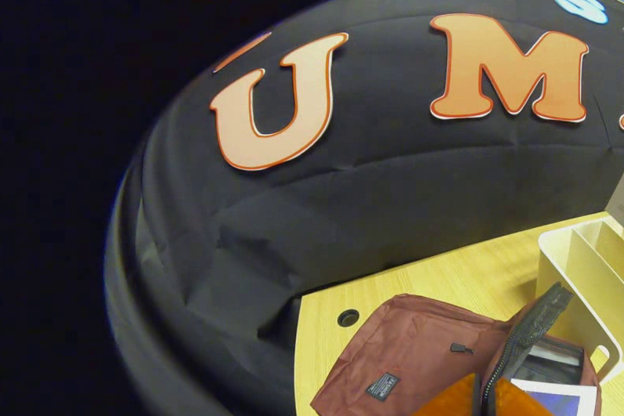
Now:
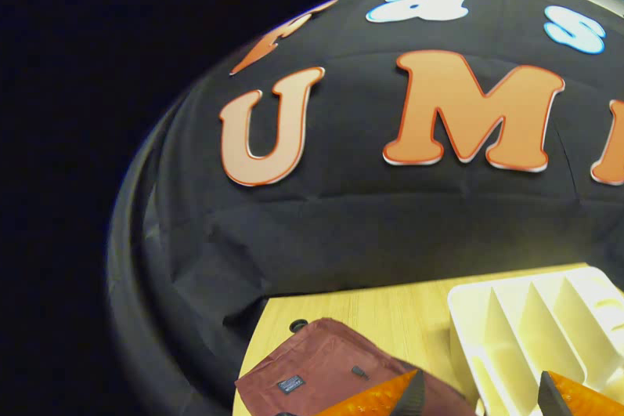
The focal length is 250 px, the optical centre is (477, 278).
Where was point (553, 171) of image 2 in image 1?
[589, 123]
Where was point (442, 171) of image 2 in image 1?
[491, 124]
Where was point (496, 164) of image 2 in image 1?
[543, 116]
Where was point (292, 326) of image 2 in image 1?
[340, 319]
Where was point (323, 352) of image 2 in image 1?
[409, 336]
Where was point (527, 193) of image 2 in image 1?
[569, 143]
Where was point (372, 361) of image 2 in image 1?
[471, 332]
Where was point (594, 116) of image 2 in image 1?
[615, 76]
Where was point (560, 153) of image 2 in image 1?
[594, 107]
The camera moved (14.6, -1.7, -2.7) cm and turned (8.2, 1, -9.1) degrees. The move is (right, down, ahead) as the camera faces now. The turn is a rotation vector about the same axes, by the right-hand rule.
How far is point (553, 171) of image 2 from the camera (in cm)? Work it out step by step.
In image 1: (589, 123)
Lens distortion: too large to triangulate
Estimated depth ≈ 56.4 cm
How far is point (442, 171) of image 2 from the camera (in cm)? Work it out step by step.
In image 1: (491, 124)
Lens distortion: too large to triangulate
Estimated depth ≈ 49.1 cm
